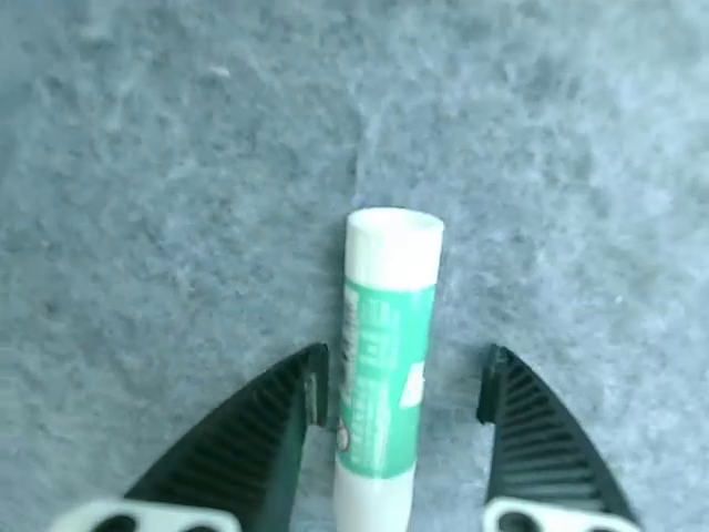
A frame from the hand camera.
(1) Range to the green-and-white glue stick at column 391, row 298? (in inches) Number only.
Solution: 4.1
(2) need distance pixel column 381, row 295 to the green-and-white glue stick at column 391, row 298
(in inches) Number only.
Solution: 0.1
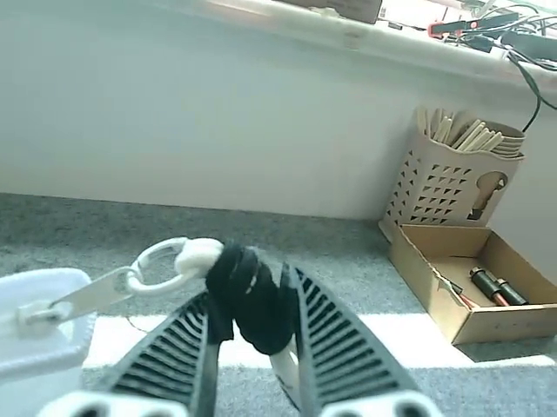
(3) Range to pixel column 518, row 113? (in inches) Number only.
Solution: 25.5
(4) need distance the perforated beige basket at column 452, row 179 to the white wall at column 218, row 113
(in inches) Number only.
Solution: 14.4
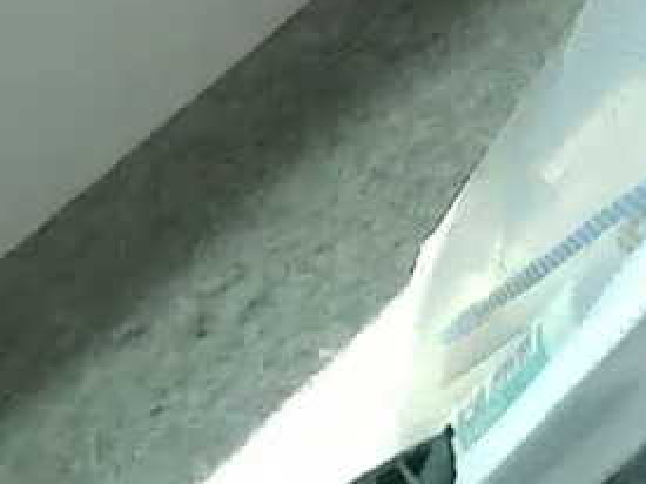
(5) Range to pixel column 55, row 144? (in inches) Number only.
Solution: 19.7
(6) need distance pixel column 38, row 132 to pixel column 435, row 116
(in inches) Number only.
Solution: 7.2
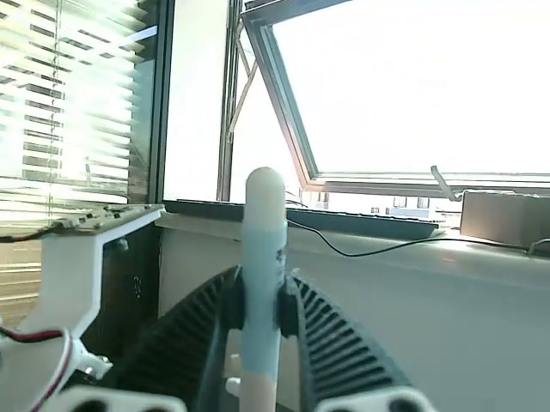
(7) Range to pixel column 371, row 348? (in inches) Number only.
Solution: 3.6
(8) need distance the white pen at column 262, row 223 to pixel column 59, row 32
(in inches) Number only.
Solution: 27.0
